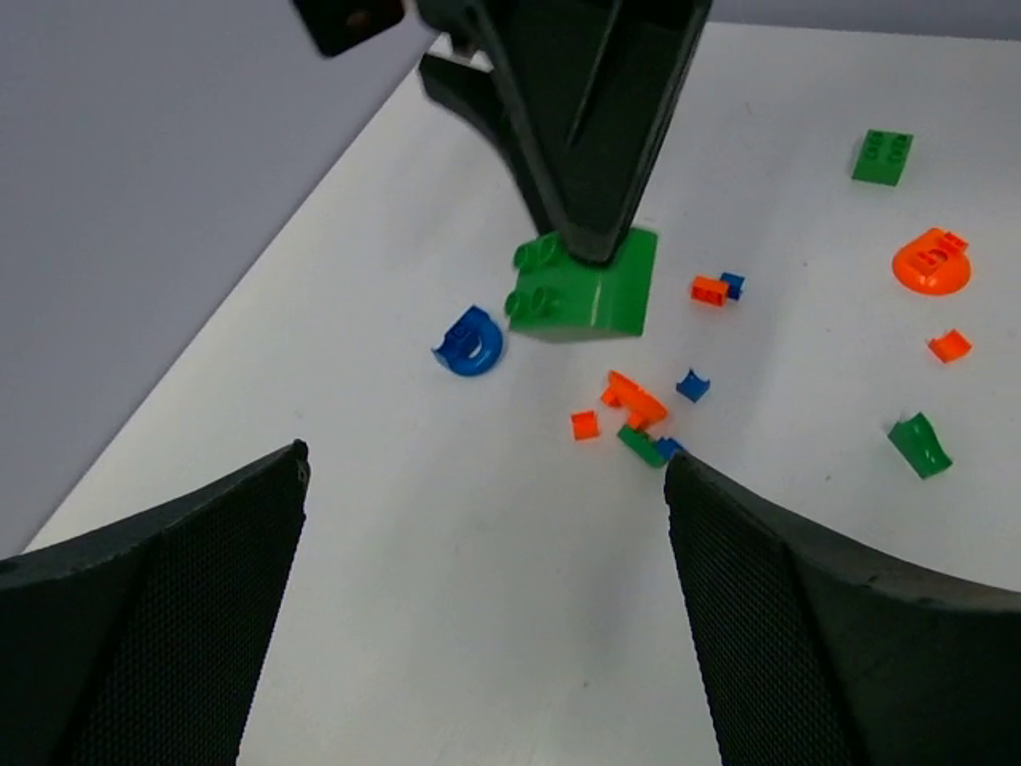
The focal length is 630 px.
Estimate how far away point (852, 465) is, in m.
0.37
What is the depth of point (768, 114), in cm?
52.9
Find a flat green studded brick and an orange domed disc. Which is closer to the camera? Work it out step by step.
Flat green studded brick: pixel (883, 153), depth ≈ 45.7 cm
Orange domed disc: pixel (932, 262), depth ≈ 41.1 cm
Depths: 41.1 < 45.7
Answer: orange domed disc
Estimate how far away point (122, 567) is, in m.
0.08
